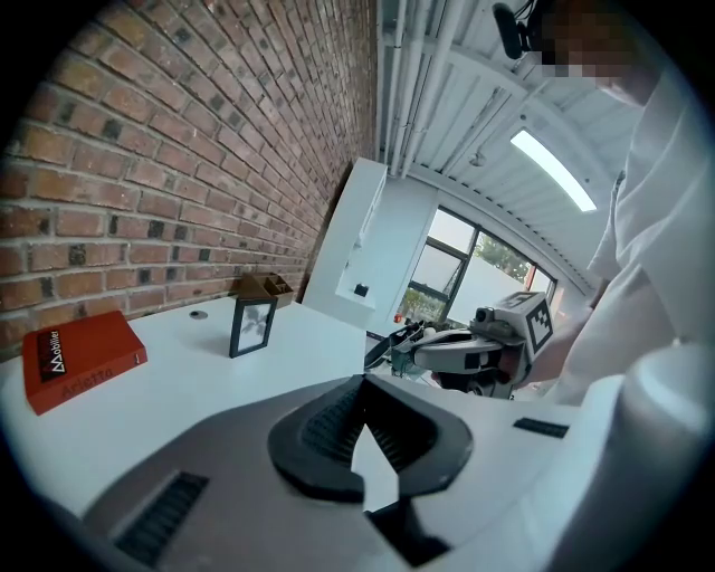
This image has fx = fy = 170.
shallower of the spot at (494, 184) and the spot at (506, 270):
The spot at (494, 184)
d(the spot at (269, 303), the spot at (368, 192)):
4.0 ft
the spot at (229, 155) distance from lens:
1.1 ft
